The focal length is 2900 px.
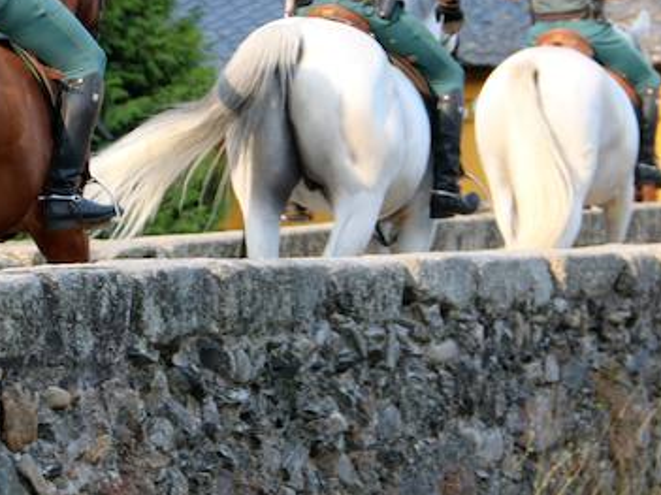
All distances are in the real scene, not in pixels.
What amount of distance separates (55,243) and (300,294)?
2.12 m

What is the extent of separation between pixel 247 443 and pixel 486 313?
5.43 feet

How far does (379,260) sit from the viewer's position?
8.77m

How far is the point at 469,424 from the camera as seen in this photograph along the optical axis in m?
9.18

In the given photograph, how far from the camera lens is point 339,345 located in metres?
8.40

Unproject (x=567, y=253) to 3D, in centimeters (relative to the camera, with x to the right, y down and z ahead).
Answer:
(82, 2, 1004)

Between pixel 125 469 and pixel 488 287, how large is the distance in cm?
235

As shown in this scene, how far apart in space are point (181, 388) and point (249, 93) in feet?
14.3

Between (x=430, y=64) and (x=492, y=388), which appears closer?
(x=492, y=388)

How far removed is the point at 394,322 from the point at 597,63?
698cm

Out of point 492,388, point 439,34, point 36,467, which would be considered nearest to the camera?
point 36,467

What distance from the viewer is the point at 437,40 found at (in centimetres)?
1331

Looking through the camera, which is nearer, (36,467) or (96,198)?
(36,467)

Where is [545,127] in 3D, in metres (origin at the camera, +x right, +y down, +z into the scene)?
(1.05, -0.59, 14.27)

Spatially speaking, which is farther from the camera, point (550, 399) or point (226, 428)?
point (550, 399)

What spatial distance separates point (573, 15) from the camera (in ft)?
52.2

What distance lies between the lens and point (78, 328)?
7063 millimetres

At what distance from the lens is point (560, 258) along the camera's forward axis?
989cm

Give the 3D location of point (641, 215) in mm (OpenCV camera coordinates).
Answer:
(2059, -213, 19369)

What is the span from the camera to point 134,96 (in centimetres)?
1976

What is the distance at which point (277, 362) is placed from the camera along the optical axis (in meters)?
8.04

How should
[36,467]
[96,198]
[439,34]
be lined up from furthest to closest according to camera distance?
[439,34], [96,198], [36,467]

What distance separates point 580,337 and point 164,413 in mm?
2848
